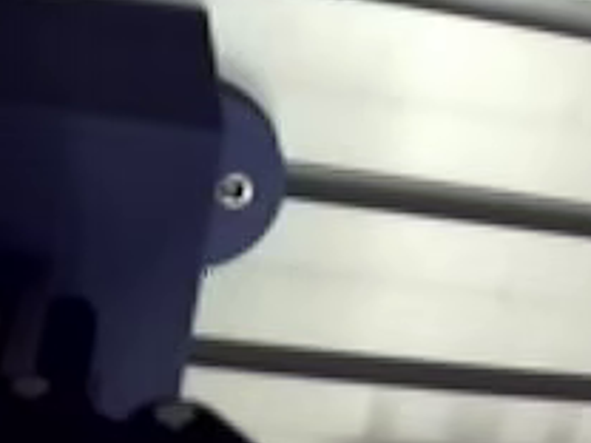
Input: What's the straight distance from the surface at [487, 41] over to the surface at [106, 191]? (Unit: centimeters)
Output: approx. 10.7cm
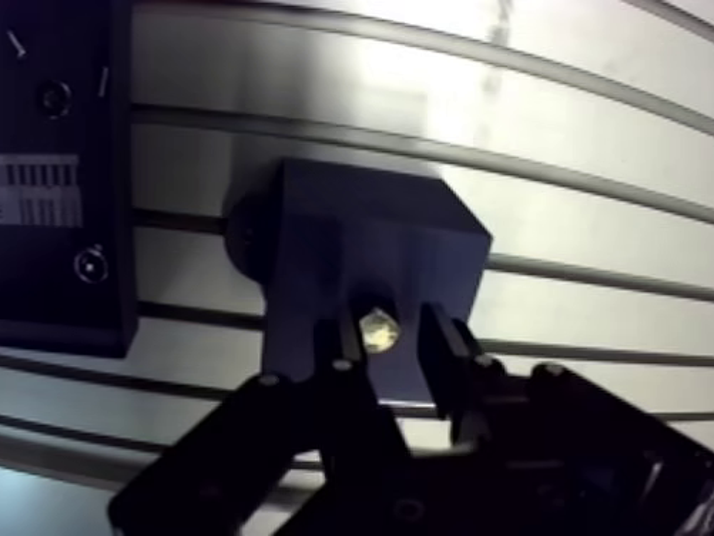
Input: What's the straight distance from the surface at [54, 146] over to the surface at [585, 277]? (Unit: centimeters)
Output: approx. 27.9cm
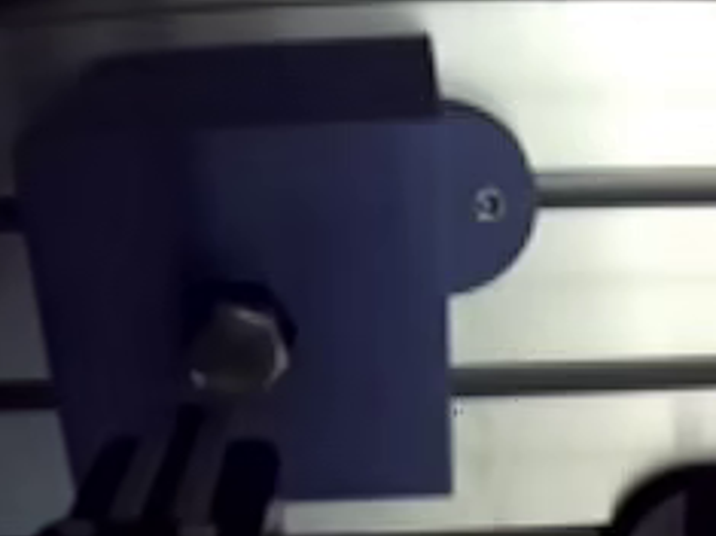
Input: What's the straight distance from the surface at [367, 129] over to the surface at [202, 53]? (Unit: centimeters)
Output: approx. 7.3cm
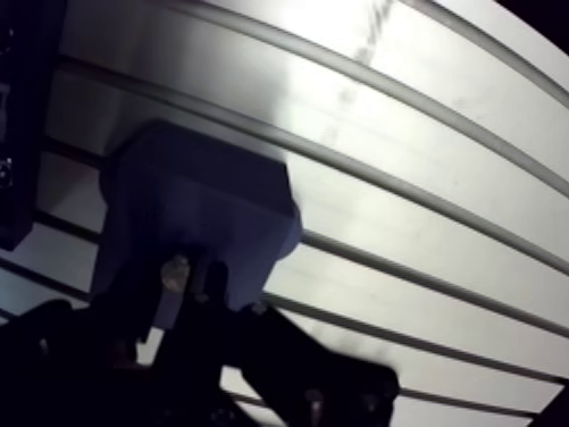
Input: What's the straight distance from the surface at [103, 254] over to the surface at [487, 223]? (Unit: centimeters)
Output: approx. 23.0cm
